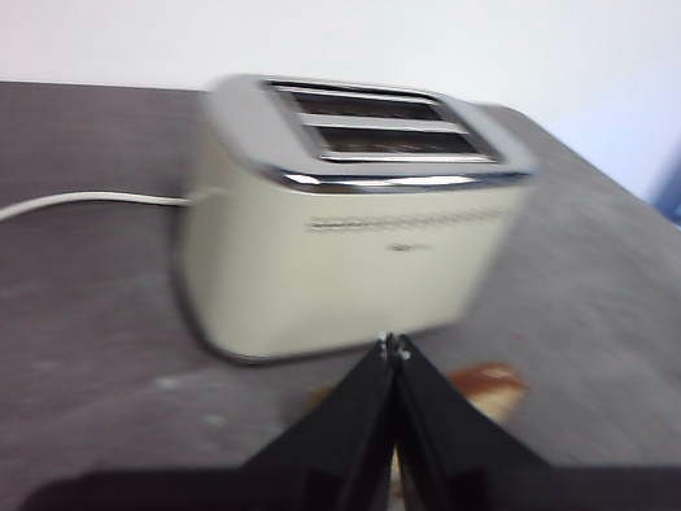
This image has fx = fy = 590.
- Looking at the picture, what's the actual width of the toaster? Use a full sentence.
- The toaster has a width of 24.6 cm.
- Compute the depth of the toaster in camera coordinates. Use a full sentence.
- The camera sees the toaster at a depth of 37.5 cm.
